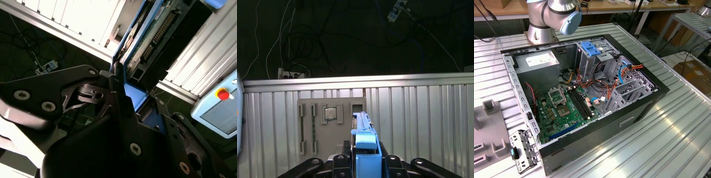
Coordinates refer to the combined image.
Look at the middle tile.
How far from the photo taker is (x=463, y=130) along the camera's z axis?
1.508 ft

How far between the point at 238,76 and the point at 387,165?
490mm

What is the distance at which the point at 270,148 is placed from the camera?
0.447m

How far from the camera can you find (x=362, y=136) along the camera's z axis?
0.129 m

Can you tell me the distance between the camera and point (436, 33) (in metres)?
1.290

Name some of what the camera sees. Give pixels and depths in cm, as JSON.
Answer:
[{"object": "disk", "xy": [365, 142], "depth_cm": 11.9}, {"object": "slatted metal table", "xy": [422, 111], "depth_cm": 45.6}, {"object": "grey fixture plate", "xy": [331, 128], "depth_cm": 43.9}]

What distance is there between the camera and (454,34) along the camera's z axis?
1.293 metres

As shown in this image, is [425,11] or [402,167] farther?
[425,11]

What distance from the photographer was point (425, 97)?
456 millimetres

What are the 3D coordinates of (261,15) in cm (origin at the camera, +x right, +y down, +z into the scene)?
(-82.5, -66.1, 127.2)

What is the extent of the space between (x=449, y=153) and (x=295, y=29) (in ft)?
4.501

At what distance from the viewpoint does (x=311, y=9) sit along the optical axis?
1.270 metres

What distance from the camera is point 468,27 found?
129.4cm

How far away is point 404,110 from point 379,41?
966 mm

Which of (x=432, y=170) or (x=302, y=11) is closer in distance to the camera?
(x=432, y=170)

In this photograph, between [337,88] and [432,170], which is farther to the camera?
[337,88]

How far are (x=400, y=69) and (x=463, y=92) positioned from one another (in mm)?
858

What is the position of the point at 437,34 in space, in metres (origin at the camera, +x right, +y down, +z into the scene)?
(0.730, -0.504, 1.290)
